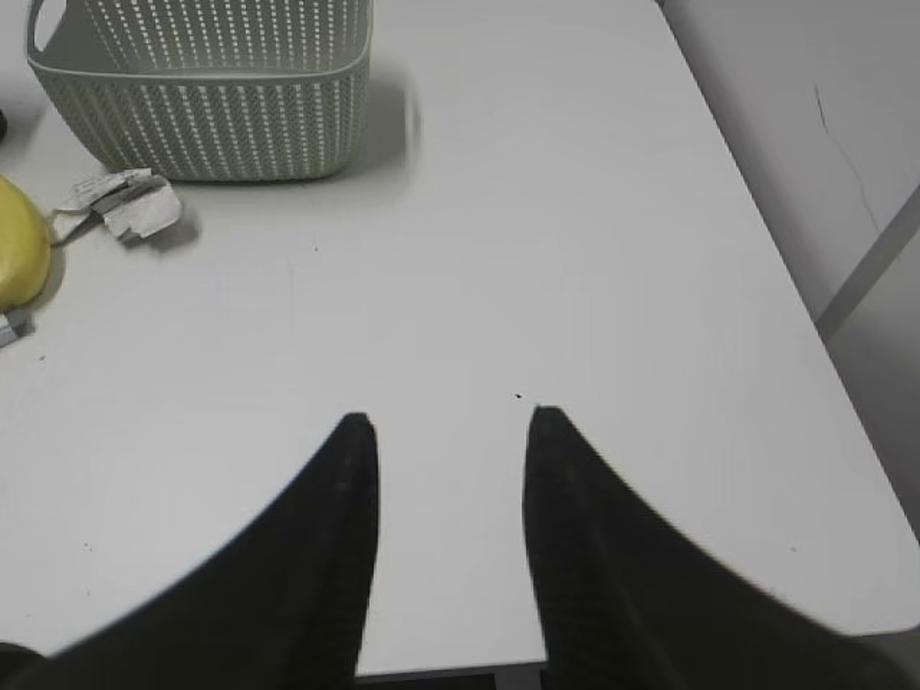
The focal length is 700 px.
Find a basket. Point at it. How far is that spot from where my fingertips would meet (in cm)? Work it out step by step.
Where the fingertips would meet: pixel (455, 467), depth ≈ 12.1 cm
Basket: pixel (190, 89), depth ≈ 41.9 cm
Forward = object depth - fingertip depth = 41.9 - 12.1 = 29.8 cm
Right of the fingertips ≈ -15.9 cm
Down from the fingertips ≈ -16.0 cm
Straight-line distance = √(forward² + right² + down²) = √(29.8² + (-15.9)² + (-16.0)²) = 37.4 cm
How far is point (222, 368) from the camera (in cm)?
40.1
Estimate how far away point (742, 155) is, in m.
0.575
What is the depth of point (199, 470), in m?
0.364
